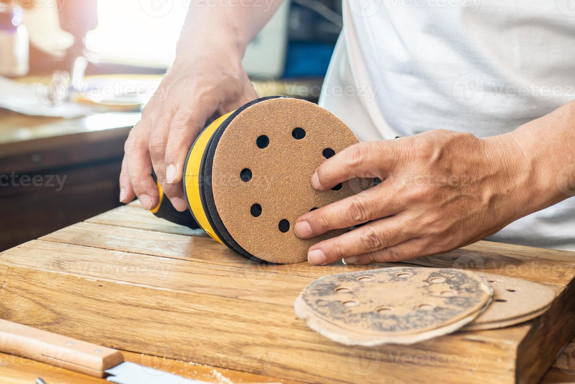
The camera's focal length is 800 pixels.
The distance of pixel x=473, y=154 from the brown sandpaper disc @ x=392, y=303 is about 155 mm.
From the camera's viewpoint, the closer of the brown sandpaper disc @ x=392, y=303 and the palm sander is the brown sandpaper disc.
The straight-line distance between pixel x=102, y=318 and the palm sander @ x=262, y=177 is 156 mm.
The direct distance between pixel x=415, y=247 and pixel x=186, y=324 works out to 183 mm.
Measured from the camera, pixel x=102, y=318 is 578 mm away.
